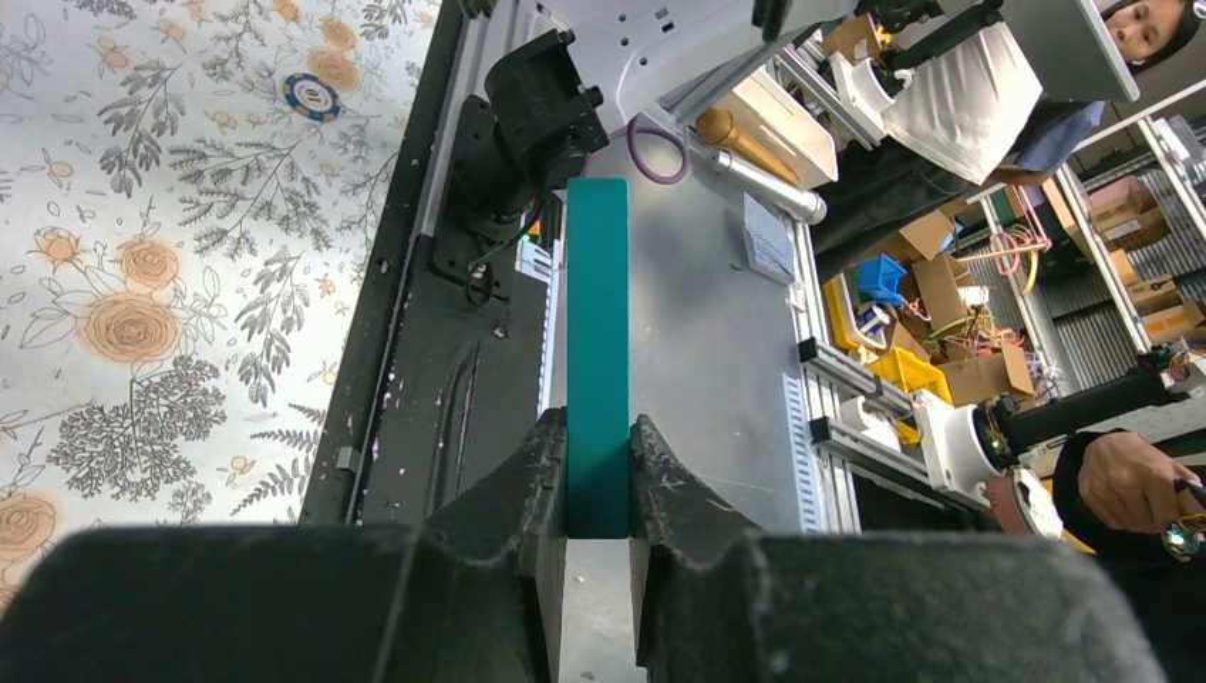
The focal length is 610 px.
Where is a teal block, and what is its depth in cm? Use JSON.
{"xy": [596, 212], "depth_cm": 13.0}
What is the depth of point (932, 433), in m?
0.870
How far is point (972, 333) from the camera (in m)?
2.970
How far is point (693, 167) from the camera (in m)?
0.791
